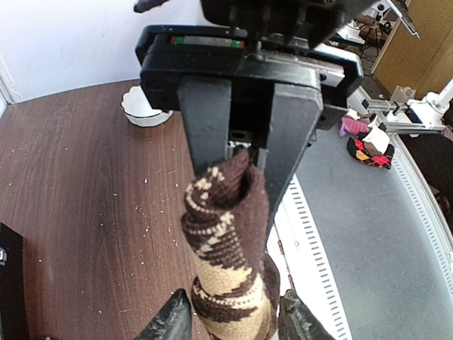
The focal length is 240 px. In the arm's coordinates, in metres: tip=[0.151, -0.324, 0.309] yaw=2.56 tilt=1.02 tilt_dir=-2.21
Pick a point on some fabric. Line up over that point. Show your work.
Fabric: at (236, 283)
Going straight down, the gripper lands at: (235, 301)
Error right in the picture ~ -0.002 m
Error up in the picture ~ 0.003 m
Picture right, in the arm's axes = (cos(yaw), sin(yaw)) = (cos(2.56), sin(2.56)) = (-0.836, 0.549)
Picture up, in the arm's axes = (-sin(yaw), cos(yaw)) = (-0.549, -0.836)
Move = error right * picture right + error up * picture up = -0.002 * (-0.836, 0.549) + 0.003 * (-0.549, -0.836) = (0.000, -0.004) m
Target = tip + move = (0.151, -0.324) + (0.000, -0.004) = (0.151, -0.328) m
Length of the move = sqrt(0.000**2 + (-0.004)**2) = 0.004 m
Lined up already (within 0.02 m)? 0.004 < 0.02, so yes
